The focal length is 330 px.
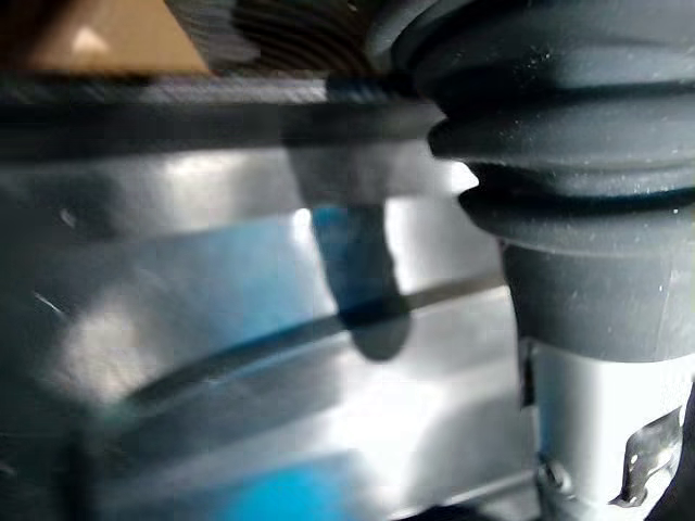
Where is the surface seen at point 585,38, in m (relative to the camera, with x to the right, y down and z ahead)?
(0.034, -0.035, 0.050)

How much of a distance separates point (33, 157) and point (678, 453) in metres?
0.215

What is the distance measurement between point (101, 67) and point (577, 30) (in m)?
0.161

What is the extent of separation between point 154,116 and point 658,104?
0.361ft

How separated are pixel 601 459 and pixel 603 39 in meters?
0.088

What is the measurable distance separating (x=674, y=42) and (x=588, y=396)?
0.065 metres

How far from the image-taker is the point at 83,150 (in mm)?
115

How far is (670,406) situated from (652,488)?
0.030 m

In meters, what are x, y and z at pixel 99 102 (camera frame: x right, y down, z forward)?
(-0.068, -0.044, 0.084)

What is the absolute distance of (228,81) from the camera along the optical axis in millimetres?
86

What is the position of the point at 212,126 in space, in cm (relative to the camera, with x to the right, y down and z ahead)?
(-4.5, -4.4, 10.0)

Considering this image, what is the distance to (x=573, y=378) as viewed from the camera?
7.0 centimetres

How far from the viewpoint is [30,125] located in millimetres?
83

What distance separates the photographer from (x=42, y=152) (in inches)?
4.40

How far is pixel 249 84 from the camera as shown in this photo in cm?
8.7

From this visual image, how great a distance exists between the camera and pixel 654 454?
7.3 cm

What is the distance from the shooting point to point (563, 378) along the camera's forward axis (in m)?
0.072

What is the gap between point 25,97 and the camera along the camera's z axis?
0.080 metres
